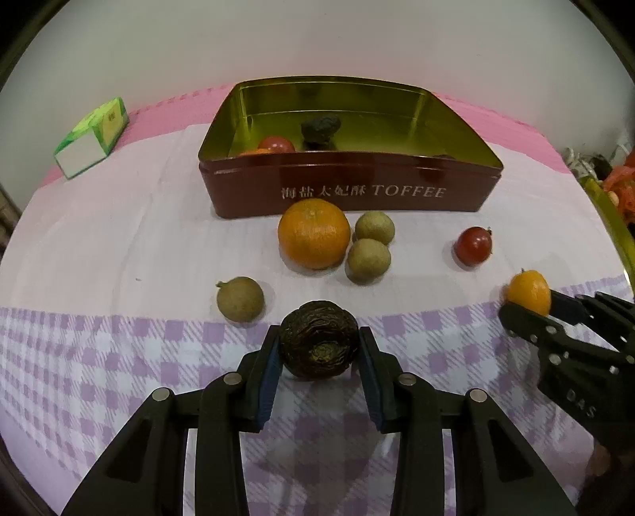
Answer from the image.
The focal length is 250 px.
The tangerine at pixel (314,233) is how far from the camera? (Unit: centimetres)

12.9 centimetres

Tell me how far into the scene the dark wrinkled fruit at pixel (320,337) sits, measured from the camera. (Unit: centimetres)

10.3 centimetres

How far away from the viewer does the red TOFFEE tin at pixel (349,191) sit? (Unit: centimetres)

15.8 centimetres

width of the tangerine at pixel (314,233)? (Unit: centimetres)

4.1 centimetres

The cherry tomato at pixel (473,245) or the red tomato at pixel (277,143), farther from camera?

the red tomato

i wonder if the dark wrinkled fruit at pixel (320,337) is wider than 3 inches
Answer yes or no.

no

